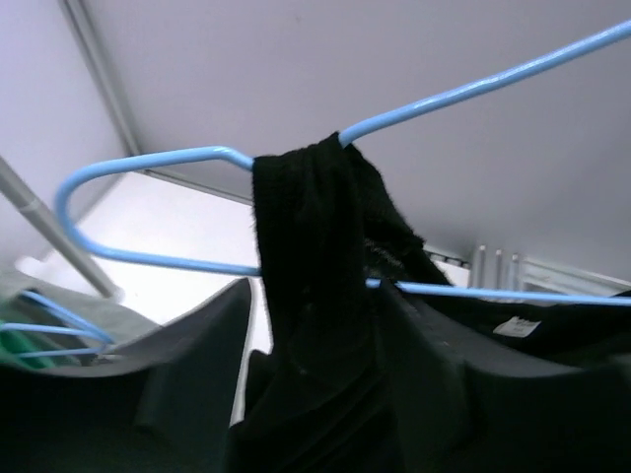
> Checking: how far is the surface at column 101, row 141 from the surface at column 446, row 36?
25.9 inches
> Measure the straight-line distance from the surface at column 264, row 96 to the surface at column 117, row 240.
14.5 inches
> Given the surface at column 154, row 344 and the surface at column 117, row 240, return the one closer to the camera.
The surface at column 154, row 344
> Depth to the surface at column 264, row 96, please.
24.7 inches
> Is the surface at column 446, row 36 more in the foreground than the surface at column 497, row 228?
Yes
